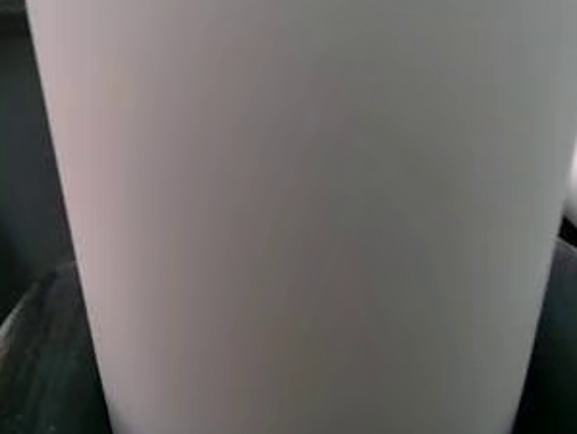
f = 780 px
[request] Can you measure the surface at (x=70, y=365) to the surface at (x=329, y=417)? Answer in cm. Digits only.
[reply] 2.2
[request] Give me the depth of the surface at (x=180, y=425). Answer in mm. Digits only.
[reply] 59
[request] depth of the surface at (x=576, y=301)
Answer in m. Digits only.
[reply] 0.068
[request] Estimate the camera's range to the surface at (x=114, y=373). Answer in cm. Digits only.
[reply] 6.1
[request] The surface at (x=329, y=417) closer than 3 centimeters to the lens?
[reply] No
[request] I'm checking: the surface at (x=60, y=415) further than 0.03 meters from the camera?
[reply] Yes
